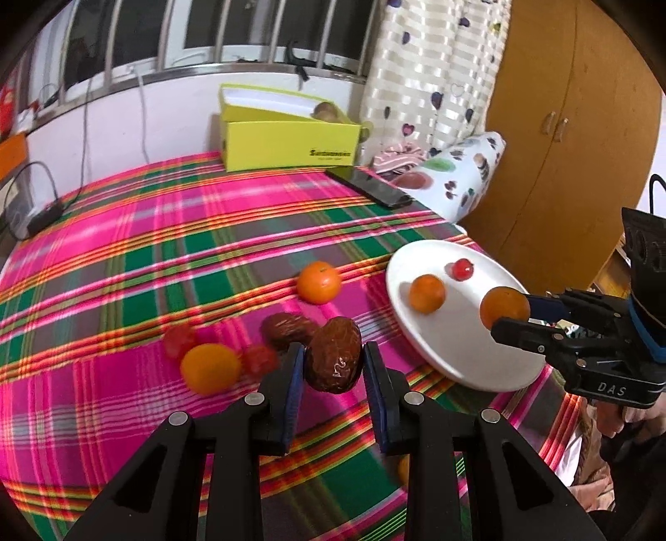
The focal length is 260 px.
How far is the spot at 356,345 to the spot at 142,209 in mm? 365 mm
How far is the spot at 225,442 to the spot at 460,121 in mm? 1036 mm
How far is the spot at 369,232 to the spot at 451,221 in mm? 357 mm
